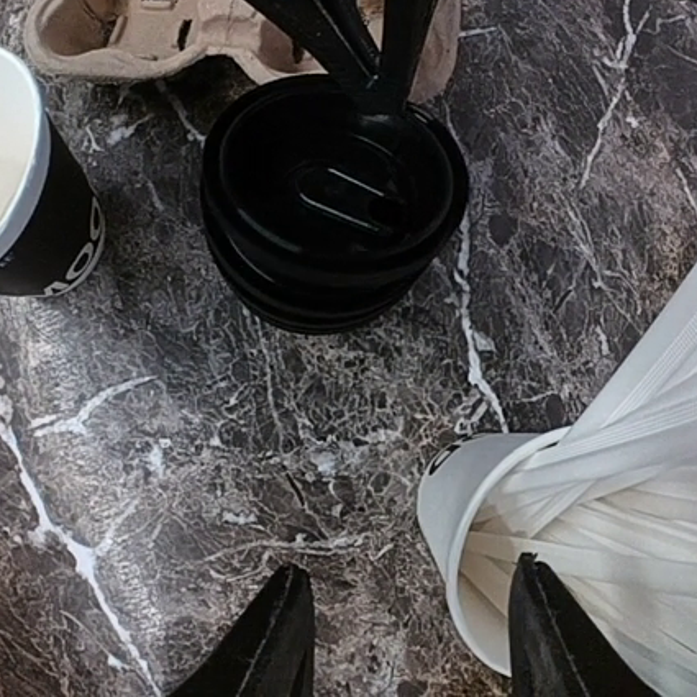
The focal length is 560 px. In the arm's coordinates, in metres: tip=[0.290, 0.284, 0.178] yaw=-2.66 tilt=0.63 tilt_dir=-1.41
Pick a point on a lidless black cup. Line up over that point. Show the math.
Lidless black cup: at (333, 200)
Where the gripper would land: (335, 465)
Error right in the image ≈ -0.008 m
Error up in the image ≈ 0.102 m
Image right, in the arm's axes = (cos(yaw), sin(yaw)) = (cos(-2.66), sin(-2.66)) = (-0.886, -0.463)
Image up, in the arm's axes = (-sin(yaw), cos(yaw)) = (0.463, -0.886)
Move = error right × image right + error up × image up = -0.008 × (-0.886, -0.463) + 0.102 × (0.463, -0.886) = (0.054, -0.087) m
New position = tip + move = (0.290, 0.284) + (0.054, -0.087) = (0.344, 0.197) m
Distance to move = √(0.054² + (-0.087)²) = 0.102 m
Lined up to begin with (within 0.02 m)? 0.102 ≥ 0.02, so no
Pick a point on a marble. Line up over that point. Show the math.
Marble: at (125, 450)
Where the gripper would land: (335, 465)
Error right in the image ≈ -0.101 m
Error up in the image ≈ 0.004 m
Image right, in the arm's axes = (cos(yaw), sin(yaw)) = (cos(-2.66), sin(-2.66)) = (-0.886, -0.463)
Image up, in the arm's axes = (-sin(yaw), cos(yaw)) = (0.463, -0.886)
Move = error right × image right + error up × image up = -0.101 × (-0.886, -0.463) + 0.004 × (0.463, -0.886) = (0.091, 0.043) m
New position = tip + move = (0.290, 0.284) + (0.091, 0.043) = (0.381, 0.327) m
Distance to move = √(0.091² + 0.043²) = 0.101 m
Lined up to begin with (within 0.02 m)? 0.101 ≥ 0.02, so no
